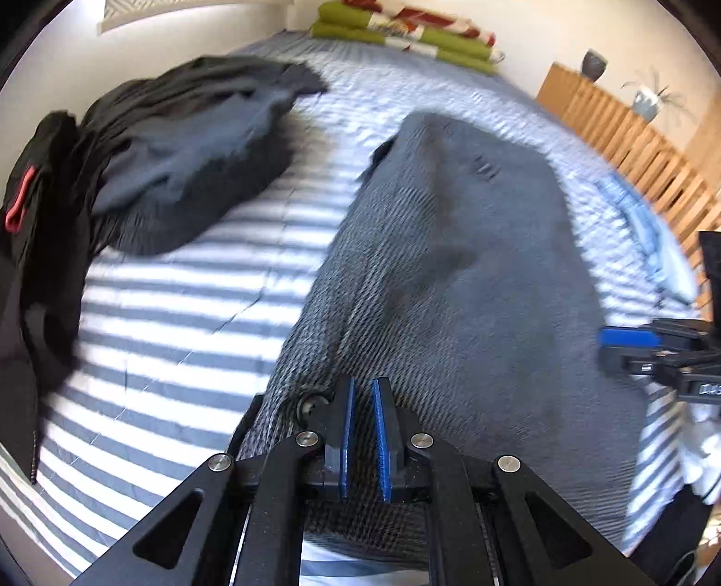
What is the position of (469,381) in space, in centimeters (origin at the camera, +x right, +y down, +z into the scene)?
(6.3, 5.0, 14.6)

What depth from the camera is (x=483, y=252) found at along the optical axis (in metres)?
0.20

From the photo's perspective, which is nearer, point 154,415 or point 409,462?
point 409,462

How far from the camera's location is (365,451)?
103 mm

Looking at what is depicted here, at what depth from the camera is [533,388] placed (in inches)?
6.00

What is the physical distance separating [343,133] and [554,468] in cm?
40.1

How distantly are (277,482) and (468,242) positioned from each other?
0.20 metres

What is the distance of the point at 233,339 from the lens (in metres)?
0.19

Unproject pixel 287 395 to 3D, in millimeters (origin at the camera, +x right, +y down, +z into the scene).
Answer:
(-31, 43, 112)

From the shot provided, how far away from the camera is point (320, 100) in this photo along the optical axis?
1.239 feet

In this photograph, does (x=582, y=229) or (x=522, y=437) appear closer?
(x=522, y=437)

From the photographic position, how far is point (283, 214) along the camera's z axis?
23.1 centimetres

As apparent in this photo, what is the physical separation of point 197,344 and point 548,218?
347 millimetres

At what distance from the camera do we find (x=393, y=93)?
456mm

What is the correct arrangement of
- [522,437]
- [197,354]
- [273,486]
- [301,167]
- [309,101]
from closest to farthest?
[273,486]
[522,437]
[197,354]
[301,167]
[309,101]

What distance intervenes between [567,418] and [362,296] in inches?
6.67

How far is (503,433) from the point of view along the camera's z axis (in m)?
0.14

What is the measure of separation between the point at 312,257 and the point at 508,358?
15.8 cm

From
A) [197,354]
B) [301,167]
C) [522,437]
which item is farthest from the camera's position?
[301,167]

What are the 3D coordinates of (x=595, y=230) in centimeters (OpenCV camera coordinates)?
(37.1, -10.6, 32.3)

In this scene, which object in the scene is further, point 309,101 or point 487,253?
point 309,101

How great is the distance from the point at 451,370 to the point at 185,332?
0.19 meters

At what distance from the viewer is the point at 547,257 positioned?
0.22m
